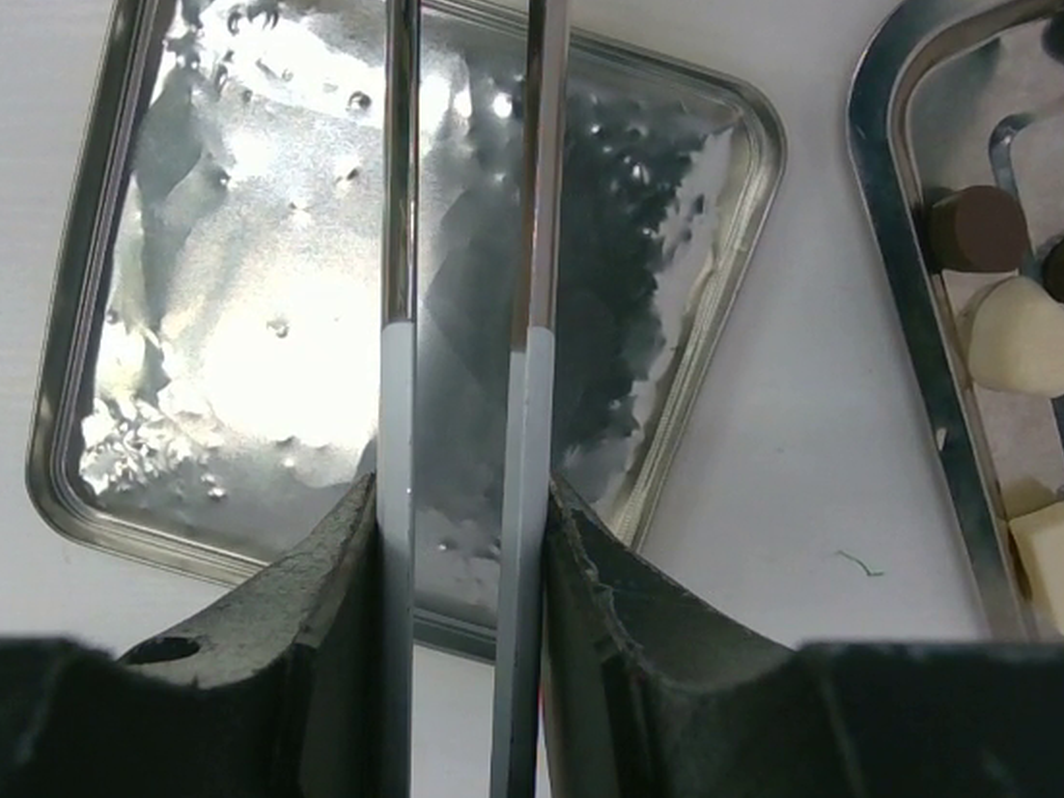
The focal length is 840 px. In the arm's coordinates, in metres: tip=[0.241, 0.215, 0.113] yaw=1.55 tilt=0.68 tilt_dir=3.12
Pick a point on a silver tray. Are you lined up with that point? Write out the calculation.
Silver tray: pixel (211, 358)
Going straight down, the gripper lands at: (464, 381)
Gap right in the image ≈ -0.076 m
Gap up in the image ≈ 0.006 m
Image right, in the arm's axes = (cos(yaw), sin(yaw)) = (cos(1.55), sin(1.55)) = (0.021, 1.000)
Image up, in the arm's axes = (-sin(yaw), cos(yaw)) = (-1.000, 0.021)
Move = gap right × image right + gap up × image up = -0.076 × (0.021, 1.000) + 0.006 × (-1.000, 0.021) = (-0.008, -0.076) m
Goal = tip + move = (0.241, 0.215) + (-0.008, -0.076) = (0.233, 0.139) m
Length of the move = √((-0.008)² + (-0.076)²) = 0.076 m
Lined up (within 0.02 m)? 0.076 ≥ 0.02, so no
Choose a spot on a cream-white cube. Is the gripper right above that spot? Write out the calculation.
Cream-white cube: pixel (1063, 541)
Going straight down, the gripper lands at: (464, 381)
Gap right in the image ≈ 0.177 m
Gap up in the image ≈ -0.045 m
Image right, in the arm's axes = (cos(yaw), sin(yaw)) = (cos(1.55), sin(1.55)) = (0.021, 1.000)
Image up, in the arm's axes = (-sin(yaw), cos(yaw)) = (-1.000, 0.021)
Move = gap right × image right + gap up × image up = 0.177 × (0.021, 1.000) + (-0.045) × (-1.000, 0.021) = (0.049, 0.176) m
Goal = tip + move = (0.241, 0.215) + (0.049, 0.176) = (0.290, 0.391) m
Length of the move = √(0.049² + 0.176²) = 0.183 m
Lined up (within 0.02 m)? 0.183 ≥ 0.02, so no
